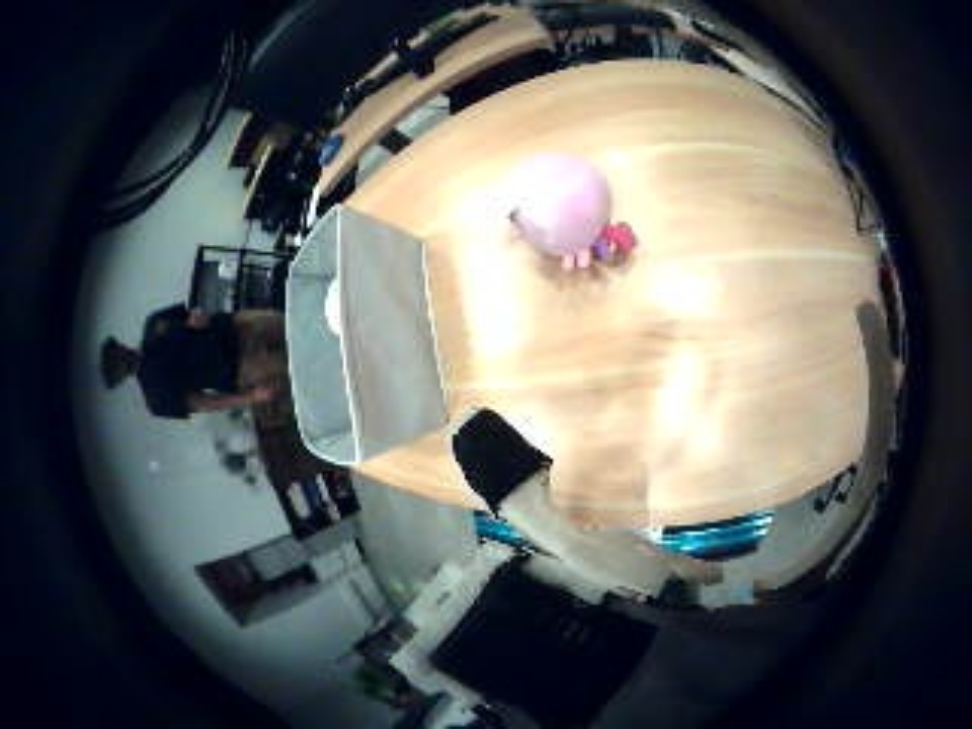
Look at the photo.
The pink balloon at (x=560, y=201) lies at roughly 172 mm from the camera.
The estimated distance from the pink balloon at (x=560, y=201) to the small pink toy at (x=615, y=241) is 70 mm.
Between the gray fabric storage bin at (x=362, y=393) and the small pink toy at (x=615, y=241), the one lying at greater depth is the gray fabric storage bin.
